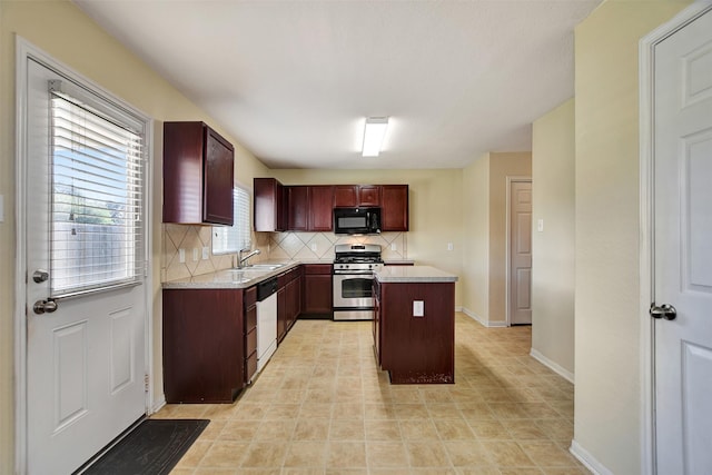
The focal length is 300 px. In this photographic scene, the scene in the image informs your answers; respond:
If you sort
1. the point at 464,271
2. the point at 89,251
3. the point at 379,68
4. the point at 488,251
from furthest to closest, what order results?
1. the point at 464,271
2. the point at 488,251
3. the point at 379,68
4. the point at 89,251

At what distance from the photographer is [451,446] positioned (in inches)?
70.4

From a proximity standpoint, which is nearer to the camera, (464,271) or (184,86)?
(184,86)

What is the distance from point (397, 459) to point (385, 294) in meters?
1.20

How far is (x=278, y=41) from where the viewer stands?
1.81 meters

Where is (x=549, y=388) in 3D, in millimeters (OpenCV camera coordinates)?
(1602, 1256, 2486)

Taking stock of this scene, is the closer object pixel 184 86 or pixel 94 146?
pixel 94 146

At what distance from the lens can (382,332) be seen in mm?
2598

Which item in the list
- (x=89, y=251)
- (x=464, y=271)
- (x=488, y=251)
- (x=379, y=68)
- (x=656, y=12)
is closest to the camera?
(x=656, y=12)

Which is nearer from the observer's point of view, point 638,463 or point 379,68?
point 638,463

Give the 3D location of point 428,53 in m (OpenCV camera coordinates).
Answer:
(0.47, -1.19, 1.93)

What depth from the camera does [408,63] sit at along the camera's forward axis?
80.5 inches

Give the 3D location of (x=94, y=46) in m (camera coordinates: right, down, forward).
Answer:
(-1.46, -1.07, 1.67)

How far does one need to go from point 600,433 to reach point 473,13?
229 cm

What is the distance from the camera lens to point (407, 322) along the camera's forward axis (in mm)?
2594

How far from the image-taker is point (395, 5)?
1539mm

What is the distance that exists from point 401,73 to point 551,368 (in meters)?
2.96

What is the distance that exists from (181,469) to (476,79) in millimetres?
3125

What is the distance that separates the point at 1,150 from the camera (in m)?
1.24

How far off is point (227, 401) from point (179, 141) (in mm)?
1992

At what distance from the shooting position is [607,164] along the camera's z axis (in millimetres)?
1509

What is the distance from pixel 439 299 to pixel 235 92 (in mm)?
2430

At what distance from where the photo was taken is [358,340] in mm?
3699
